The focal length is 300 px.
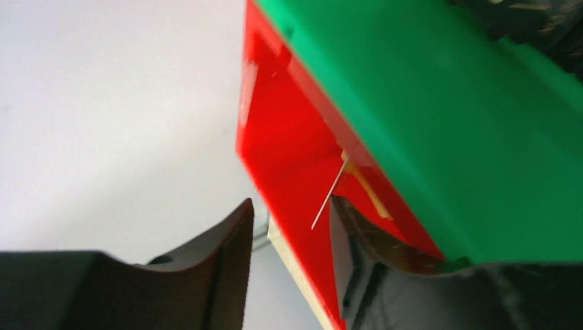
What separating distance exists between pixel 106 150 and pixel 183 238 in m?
0.220

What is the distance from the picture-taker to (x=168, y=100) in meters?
0.268

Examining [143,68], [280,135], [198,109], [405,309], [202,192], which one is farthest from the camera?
[202,192]

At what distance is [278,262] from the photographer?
547 mm

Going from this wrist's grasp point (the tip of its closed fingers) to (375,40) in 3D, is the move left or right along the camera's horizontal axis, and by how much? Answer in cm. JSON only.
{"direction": "right", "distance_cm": 2.6}

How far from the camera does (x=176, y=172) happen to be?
34.1cm

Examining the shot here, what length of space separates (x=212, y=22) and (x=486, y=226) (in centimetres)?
24.6

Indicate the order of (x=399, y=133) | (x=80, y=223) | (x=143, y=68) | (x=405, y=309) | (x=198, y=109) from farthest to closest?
(x=80, y=223) > (x=198, y=109) > (x=143, y=68) > (x=399, y=133) > (x=405, y=309)

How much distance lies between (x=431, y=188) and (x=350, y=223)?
41 mm

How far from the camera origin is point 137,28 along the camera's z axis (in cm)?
21.4

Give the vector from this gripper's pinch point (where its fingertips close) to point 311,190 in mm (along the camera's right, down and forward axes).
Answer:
(10, -2, 57)

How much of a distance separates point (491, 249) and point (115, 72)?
0.848 feet

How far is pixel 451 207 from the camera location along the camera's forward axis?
7.1cm

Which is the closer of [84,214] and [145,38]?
[145,38]

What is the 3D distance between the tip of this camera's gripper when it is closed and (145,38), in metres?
0.176

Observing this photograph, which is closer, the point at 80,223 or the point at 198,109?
the point at 198,109

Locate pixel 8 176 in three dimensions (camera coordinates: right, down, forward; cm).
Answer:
(-23.4, 0.9, 23.9)

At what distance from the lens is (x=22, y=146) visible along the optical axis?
0.746 feet

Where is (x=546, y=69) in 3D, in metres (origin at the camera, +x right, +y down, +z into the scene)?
(0.086, -0.033, 0.101)

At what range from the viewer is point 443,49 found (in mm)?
102

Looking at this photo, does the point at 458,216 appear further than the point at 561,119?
No

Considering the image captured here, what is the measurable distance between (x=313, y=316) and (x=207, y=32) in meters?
0.454

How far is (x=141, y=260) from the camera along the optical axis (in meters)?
0.434

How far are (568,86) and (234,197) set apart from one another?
15.80 inches

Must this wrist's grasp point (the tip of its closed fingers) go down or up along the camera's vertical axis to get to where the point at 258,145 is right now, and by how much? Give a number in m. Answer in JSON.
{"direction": "up", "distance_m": 0.033}

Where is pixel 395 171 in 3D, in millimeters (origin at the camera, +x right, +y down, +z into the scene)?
(27, 2, 81)

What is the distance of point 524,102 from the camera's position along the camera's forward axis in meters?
0.095
